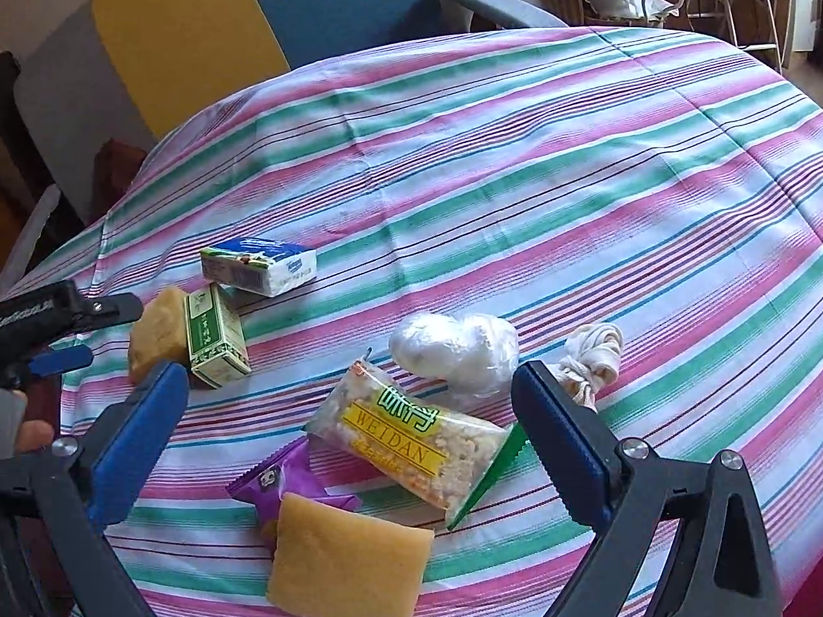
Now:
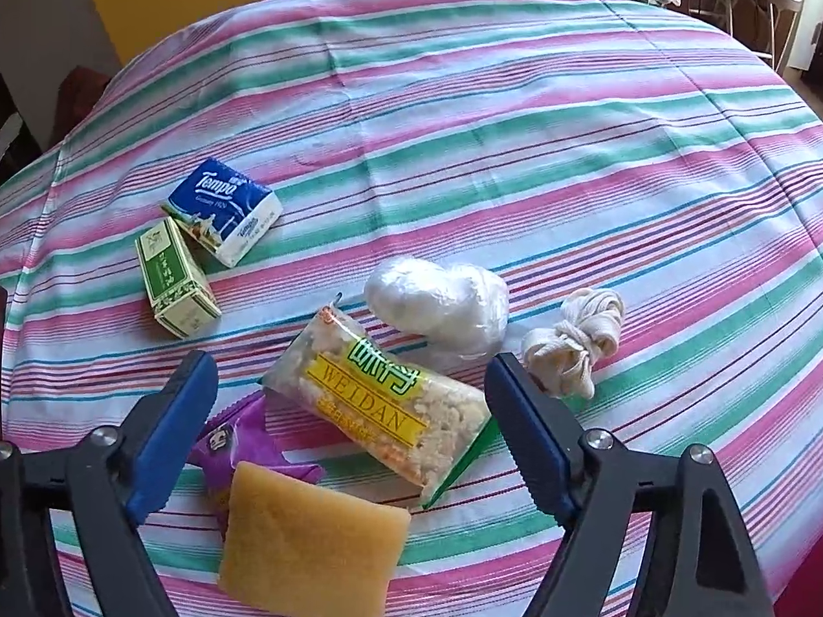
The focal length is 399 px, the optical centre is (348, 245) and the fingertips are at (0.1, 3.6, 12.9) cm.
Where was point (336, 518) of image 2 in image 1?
[368, 538]
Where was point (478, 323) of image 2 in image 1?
[489, 365]
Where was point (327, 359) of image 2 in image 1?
[359, 405]
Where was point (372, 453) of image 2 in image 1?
[401, 483]
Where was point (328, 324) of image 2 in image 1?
[359, 376]
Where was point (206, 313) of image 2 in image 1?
[236, 370]
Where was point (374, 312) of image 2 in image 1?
[399, 363]
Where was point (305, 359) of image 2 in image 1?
[341, 407]
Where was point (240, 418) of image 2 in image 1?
[287, 459]
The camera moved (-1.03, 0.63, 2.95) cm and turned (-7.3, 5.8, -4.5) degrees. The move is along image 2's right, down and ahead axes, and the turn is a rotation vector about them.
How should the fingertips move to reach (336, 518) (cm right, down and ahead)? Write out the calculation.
Same point in image 1: (368, 538)
Lens distortion: too large to triangulate
Depth: about 11.1 cm
Right of the camera: about -0.4 cm
Down from the camera: about 9.2 cm
Offset = (right, down, depth) - fingertips = (-0.4, 9.2, 11.1) - (0.1, 3.6, 12.9) = (-0.5, 5.6, -1.8) cm
Between the fingers? no
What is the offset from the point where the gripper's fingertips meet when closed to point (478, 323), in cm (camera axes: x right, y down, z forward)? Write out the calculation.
Same point in image 1: (489, 365)
Lens distortion: too large to triangulate
Depth: about 16.7 cm
Right of the camera: about 5.7 cm
Down from the camera: about 3.4 cm
Offset = (right, down, depth) - fingertips = (5.7, 3.4, 16.7) - (0.1, 3.6, 12.9) = (5.6, -0.2, 3.8) cm
Between the fingers? no
